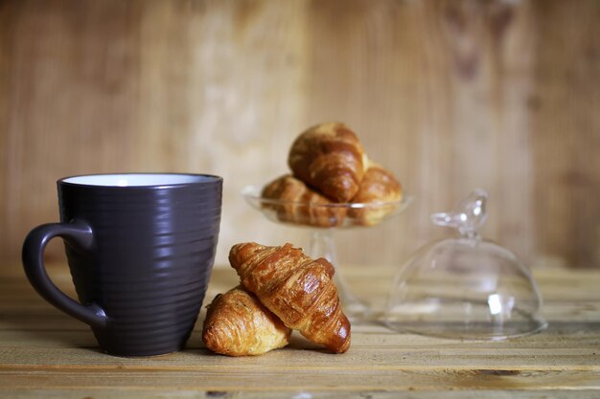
required jaw opening for the glass dome lid (mm): 96
the black ceramic mug grasp width (mm): 96
the glass pedestal bowl at (326, 230) ↔ the black ceramic mug at (132, 255) distance (mm): 187
